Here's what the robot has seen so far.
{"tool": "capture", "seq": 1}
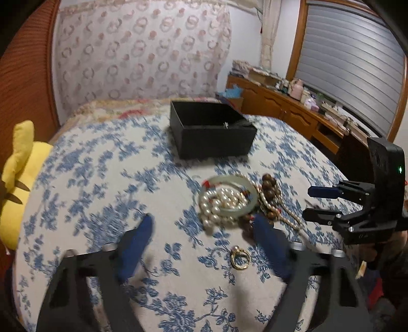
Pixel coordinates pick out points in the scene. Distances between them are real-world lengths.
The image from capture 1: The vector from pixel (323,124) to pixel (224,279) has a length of 148.8 centimetres.
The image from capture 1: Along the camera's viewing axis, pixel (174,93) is 192.5 centimetres out.
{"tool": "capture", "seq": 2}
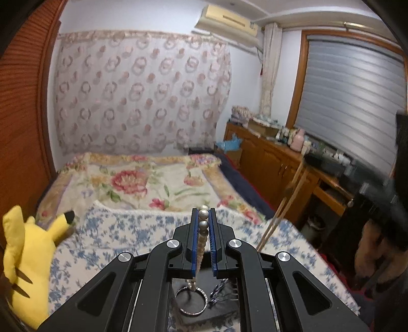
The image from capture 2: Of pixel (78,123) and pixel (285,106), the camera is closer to pixel (78,123).
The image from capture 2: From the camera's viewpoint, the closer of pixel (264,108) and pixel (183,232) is pixel (183,232).
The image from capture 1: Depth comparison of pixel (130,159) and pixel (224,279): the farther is pixel (130,159).
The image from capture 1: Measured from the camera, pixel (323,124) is 104.5 centimetres away.
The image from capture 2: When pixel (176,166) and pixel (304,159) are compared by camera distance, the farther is pixel (176,166).
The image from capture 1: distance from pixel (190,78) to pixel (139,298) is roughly 224.0 centimetres
